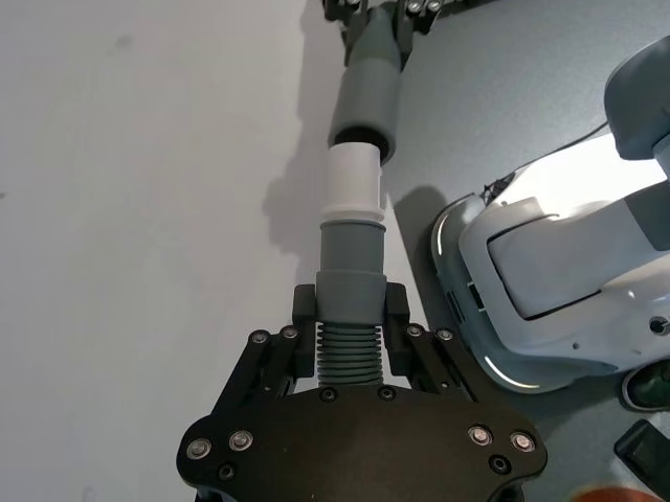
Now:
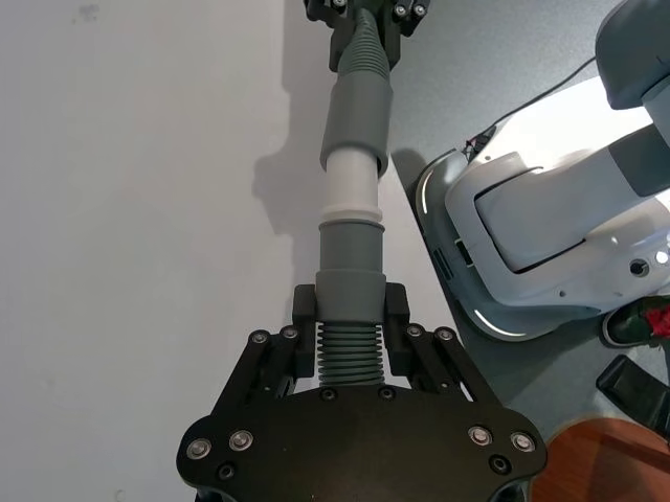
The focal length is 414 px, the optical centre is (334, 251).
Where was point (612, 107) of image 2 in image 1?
[622, 156]
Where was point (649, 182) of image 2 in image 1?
[666, 236]
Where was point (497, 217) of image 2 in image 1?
[510, 261]
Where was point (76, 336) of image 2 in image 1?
[75, 332]
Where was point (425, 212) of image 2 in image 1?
[440, 253]
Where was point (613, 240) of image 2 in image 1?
[630, 293]
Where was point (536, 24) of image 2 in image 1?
[561, 79]
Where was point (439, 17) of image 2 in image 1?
[465, 68]
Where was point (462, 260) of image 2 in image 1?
[474, 304]
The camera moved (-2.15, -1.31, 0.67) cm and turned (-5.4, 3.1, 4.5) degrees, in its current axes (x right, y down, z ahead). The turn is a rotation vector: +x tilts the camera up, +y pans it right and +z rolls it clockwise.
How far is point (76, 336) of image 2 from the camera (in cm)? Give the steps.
In image 1: (75, 332)
Lens distortion: small
Corrected for the turn = (75, 332) rotated by (5.4, -3.1, -4.5) degrees = (53, 316)
Disparity in x = 53 - 76 = -23 px
Pixels from centre = 53 - 334 = -281 px
Depth = (focal length × move right - pixels from centre × move ahead) / disparity = (414 × (-2.15) - (-281) × 0.67) / (-23) = (-890.1 - (-188.27)) / (-23) = -701.83 / (-23) = 30.5 cm
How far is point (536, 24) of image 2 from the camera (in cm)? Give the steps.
In image 1: (561, 79)
Lens distortion: small
Corrected for the turn = (561, 79) rotated by (5.4, -3.1, -4.5) degrees = (527, 20)
Disparity in x = 527 - 536 = -9 px, too small to triangulate
Depth by eye ≈ 115.8 cm
